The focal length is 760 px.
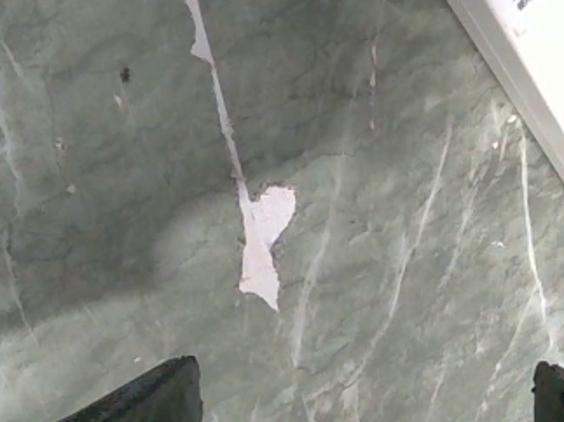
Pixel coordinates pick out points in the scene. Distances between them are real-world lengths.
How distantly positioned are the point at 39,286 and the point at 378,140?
81 mm

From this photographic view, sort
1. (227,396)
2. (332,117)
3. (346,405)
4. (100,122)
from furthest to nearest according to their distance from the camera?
(346,405) → (227,396) → (332,117) → (100,122)

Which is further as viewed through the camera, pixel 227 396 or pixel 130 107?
pixel 227 396

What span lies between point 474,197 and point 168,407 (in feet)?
0.36

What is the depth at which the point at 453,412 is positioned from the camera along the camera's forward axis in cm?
24.1

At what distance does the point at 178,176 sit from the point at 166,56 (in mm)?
25

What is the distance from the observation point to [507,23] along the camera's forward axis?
155 millimetres

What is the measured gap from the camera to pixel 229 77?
0.16 meters

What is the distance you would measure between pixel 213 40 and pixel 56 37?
29mm

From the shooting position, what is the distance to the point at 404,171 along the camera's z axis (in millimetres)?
188

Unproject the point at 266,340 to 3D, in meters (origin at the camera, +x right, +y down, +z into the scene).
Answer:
(-0.004, 0.033, 0.193)

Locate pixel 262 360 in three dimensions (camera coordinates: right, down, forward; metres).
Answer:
(-0.005, 0.039, 0.195)

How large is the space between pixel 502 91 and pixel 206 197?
8.1cm

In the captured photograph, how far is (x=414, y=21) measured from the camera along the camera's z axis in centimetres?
17.2

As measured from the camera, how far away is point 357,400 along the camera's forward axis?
21.8 centimetres

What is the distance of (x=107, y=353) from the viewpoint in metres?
0.17

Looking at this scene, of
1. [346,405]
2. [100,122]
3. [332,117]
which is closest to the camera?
[100,122]

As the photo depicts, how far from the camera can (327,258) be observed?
0.621ft

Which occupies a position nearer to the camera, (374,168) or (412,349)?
(374,168)

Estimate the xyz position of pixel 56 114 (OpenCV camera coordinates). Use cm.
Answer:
(-4.0, -1.7, 14.8)

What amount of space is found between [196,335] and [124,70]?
65 mm

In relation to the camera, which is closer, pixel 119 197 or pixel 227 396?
pixel 119 197

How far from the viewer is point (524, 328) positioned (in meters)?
0.24
